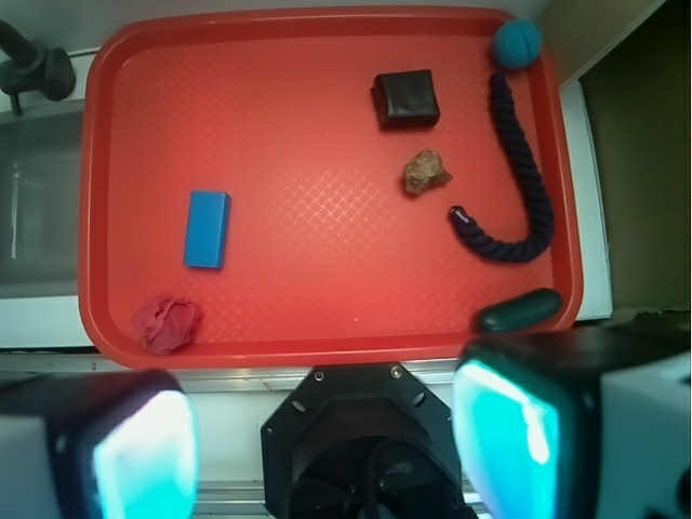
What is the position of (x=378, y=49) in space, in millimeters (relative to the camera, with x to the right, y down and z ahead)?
(45, -195, 314)

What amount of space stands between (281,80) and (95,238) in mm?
209

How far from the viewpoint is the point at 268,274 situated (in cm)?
29.7

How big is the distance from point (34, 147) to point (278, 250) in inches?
9.89

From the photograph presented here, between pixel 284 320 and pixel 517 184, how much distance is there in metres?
0.232

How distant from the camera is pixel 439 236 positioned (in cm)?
30.1

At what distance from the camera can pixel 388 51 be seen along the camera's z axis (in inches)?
12.36

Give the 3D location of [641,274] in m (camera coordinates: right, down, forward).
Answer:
(0.261, 0.008, 0.277)

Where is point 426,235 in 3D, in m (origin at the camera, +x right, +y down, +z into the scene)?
(0.083, -0.025, 0.301)

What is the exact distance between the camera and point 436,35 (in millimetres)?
316

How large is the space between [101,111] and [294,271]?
0.729ft

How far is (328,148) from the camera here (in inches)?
12.08

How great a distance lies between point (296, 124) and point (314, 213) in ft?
0.263

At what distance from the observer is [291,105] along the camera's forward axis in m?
0.309

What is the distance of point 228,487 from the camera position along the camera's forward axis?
0.285m

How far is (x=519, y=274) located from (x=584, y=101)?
0.594ft

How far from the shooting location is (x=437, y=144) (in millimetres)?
308

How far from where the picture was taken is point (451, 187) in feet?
1.000
